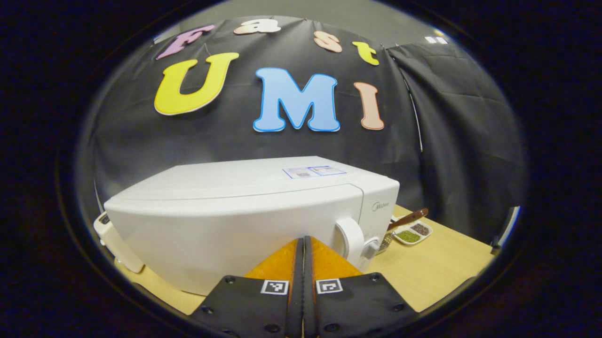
> is the camera less than 260 mm away from the handle at <350, 237>
yes
> The microwave at <225, 220> from the handle at <350, 237>, distance? Reply in plain English.
Just about 120 mm.
> Give me the range from the camera to the microwave at <225, 220>. Reply in plain English.
Roughly 113 mm.
